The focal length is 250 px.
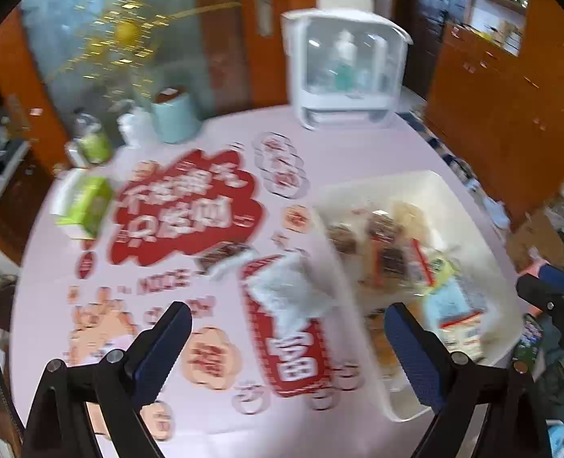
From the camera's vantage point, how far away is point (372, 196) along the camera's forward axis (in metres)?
0.378

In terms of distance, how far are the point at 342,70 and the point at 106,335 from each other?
0.707 metres

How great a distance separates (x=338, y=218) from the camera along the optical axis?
1.296ft

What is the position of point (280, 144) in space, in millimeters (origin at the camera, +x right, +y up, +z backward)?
(-3, 194, -550)

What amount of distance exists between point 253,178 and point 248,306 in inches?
10.14

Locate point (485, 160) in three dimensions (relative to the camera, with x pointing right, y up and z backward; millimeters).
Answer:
(1506, 524, -1338)

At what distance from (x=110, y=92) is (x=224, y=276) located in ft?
2.051

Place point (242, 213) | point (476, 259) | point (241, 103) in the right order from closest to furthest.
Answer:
point (476, 259), point (242, 213), point (241, 103)

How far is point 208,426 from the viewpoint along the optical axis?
24.1 centimetres

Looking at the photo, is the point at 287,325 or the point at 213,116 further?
the point at 213,116

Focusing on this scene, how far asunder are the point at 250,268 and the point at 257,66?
21.26 inches

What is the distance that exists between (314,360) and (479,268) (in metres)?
0.289

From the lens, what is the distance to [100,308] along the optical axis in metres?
0.336

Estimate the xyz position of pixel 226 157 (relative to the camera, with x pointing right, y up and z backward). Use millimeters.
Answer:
(-125, 161, -533)

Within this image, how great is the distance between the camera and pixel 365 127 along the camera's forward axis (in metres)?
0.584

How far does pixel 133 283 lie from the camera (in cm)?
36.4

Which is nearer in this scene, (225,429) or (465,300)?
(225,429)

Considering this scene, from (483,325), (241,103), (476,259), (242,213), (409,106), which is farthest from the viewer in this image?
(409,106)

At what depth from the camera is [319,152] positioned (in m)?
0.529

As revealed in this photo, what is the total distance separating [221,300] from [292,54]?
511 mm

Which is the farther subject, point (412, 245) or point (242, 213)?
point (242, 213)

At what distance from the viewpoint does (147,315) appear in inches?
13.08

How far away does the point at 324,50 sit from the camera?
16.86 inches
